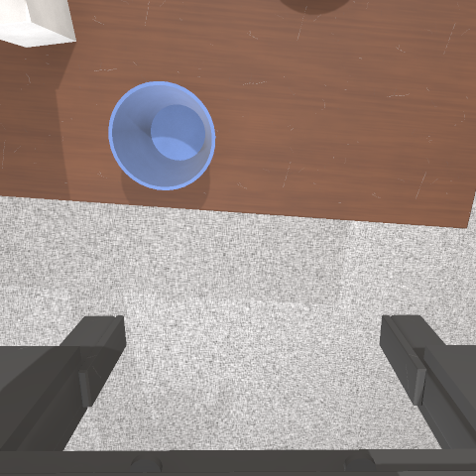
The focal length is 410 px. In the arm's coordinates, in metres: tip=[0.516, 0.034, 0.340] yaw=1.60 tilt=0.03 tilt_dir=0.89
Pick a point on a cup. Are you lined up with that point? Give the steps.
Cup: pixel (162, 135)
Going straight down, the gripper lands at: (246, 176)
Gap right in the picture ≈ -0.088 m
Gap up in the picture ≈ 0.044 m
Picture right, in the arm's axes = (cos(yaw), sin(yaw)) = (cos(1.60), sin(1.60)) = (-0.029, 1.000)
Picture up, in the arm's axes = (-sin(yaw), cos(yaw)) = (-1.000, -0.029)
Move = gap right · picture right + gap up · picture up = -0.088 · (-0.029, 1.000) + 0.044 · (-1.000, -0.029) = (-0.041, -0.089) m
Goal = tip + move = (0.516, 0.034) + (-0.041, -0.089) = (0.475, -0.055) m
Distance to move = √((-0.041)² + (-0.089)²) = 0.098 m
Lined up (within 0.02 m)? 0.098 ≥ 0.02, so no
